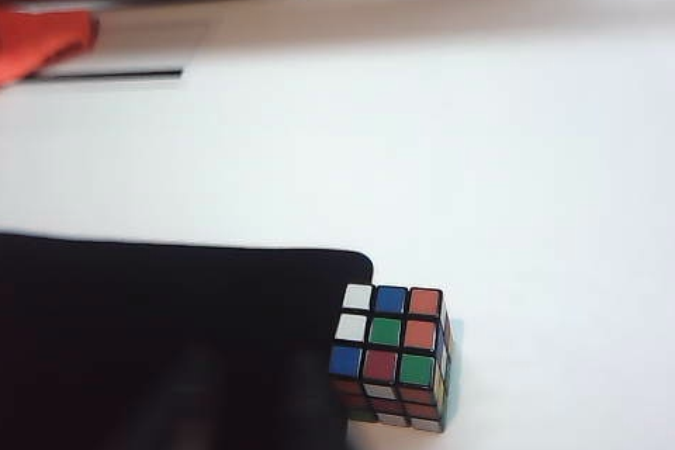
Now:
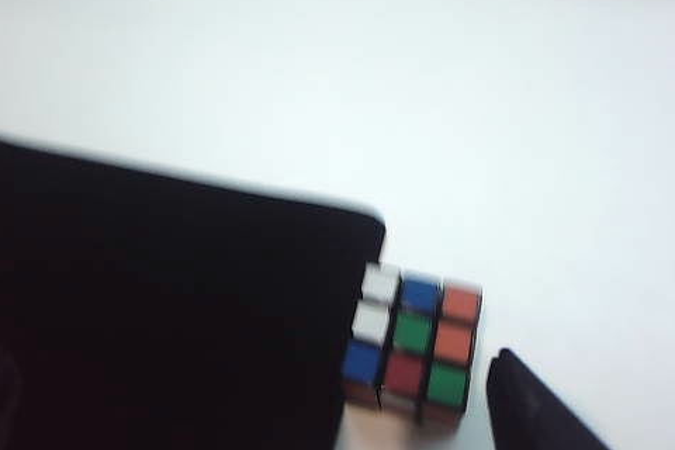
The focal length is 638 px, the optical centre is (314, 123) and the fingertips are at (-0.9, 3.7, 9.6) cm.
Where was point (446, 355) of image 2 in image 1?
[414, 343]
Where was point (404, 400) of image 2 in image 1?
[383, 387]
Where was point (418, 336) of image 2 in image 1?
[391, 334]
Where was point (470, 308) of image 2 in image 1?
[432, 304]
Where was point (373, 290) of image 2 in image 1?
[352, 304]
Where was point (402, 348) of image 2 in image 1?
[378, 345]
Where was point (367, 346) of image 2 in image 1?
[349, 347]
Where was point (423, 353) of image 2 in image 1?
[396, 346]
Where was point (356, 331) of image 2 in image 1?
[338, 337]
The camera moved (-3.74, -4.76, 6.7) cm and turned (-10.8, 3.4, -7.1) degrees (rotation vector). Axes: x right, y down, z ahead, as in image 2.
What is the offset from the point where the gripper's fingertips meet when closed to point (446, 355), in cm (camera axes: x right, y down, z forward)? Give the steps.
Same point in image 1: (414, 343)
Lens distortion: small
With the camera's turn undone = (414, 343) rotated by (10.8, -3.4, 7.1) degrees = (353, 222)
Disparity in y = 222 - 355 = -133 px
Pixels from centre = 222 - 123 = 99 px
Depth = (focal length * move down - pixels from centre * move ahead) / disparity = (638 * (-4.76) - 99 * 6.7) / (-133) = (-3036.88 - 663.3) / (-133) = -3700.18 / (-133) = 27.8 cm
Right of the camera = (x - centre x) * depth / focal length = (446 - 314) * 27.8 / 638 = 5.8 cm
Down from the camera = (y - centre y) * depth / focal length = (355 - 123) * 27.8 / 638 = 10.1 cm
Offset = (right, down, depth) - fingertips = (5.8, 10.1, 27.8) - (-0.9, 3.7, 9.6) = (6.7, 6.4, 18.2) cm
If I closed now, would that point be between the fingertips? no
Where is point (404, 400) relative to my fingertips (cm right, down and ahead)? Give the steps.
Same point in image 1: (383, 387)
Lens distortion: small
With the camera's turn undone = (383, 387) rotated by (10.8, -3.4, 7.1) degrees = (318, 258)
Disparity in y = 258 - 400 = -142 px
Pixels from centre = 258 - 123 = 135 px
Depth = (focal length * move down - pixels from centre * move ahead) / disparity = (638 * (-4.76) - 135 * 6.7) / (-142) = (-3036.88 - 904.5) / (-142) = -3941.38 / (-142) = 27.8 cm
Right of the camera = (x - centre x) * depth / focal length = (404 - 314) * 27.8 / 638 = 3.9 cm
Down from the camera = (y - centre y) * depth / focal length = (400 - 123) * 27.8 / 638 = 12.1 cm
Offset = (right, down, depth) - fingertips = (3.9, 12.1, 27.8) - (-0.9, 3.7, 9.6) = (4.8, 8.4, 18.2) cm
If I closed now, would that point be between the fingertips? no
